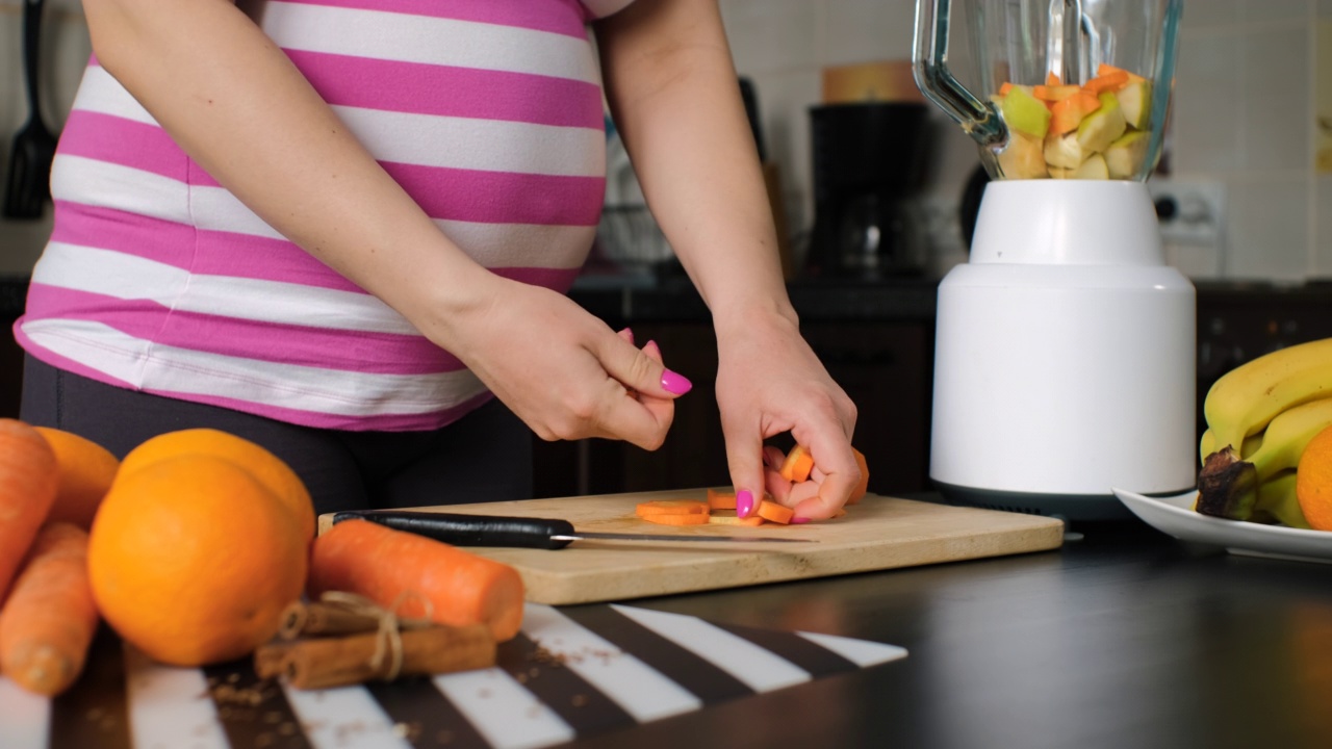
How long is the kitchen knife, as best you can tell? Report lengths in cm. Number only.
20.9
Which is the bigger of the two objects in reality, the cinnamon stick bundle at pixel (x=377, y=655) or the wooden cutting board?
wooden cutting board
What is the distance between the camera and the kitchen knife? Report lengths in cm. Number only.
93.7
need distance the kitchen knife at pixel (x=513, y=530) to the wooden cutting board at pixel (x=751, y=559)
Report lengths in cm. Number only.
10.6
When you look at this picture and think about how far things are from the camera, which would you say is nearer, the wooden cutting board or the cinnamon stick bundle at pixel (x=377, y=655)?
cinnamon stick bundle
